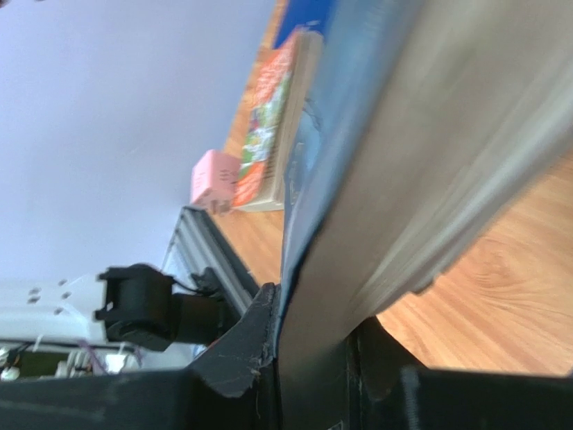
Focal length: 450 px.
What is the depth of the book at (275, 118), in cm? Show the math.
True size ≈ 21.2 cm
Edge pixels: (253, 210), (297, 29)
Size in pixels = √((297 − 253)² + (210 − 29)²) = 186 px
Distance = focal length × true size ÷ size in pixels = 450 × 21.2 ÷ 186 = 51.3 cm
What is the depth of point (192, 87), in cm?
72.5
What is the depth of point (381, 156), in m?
0.09
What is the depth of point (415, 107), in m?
0.09
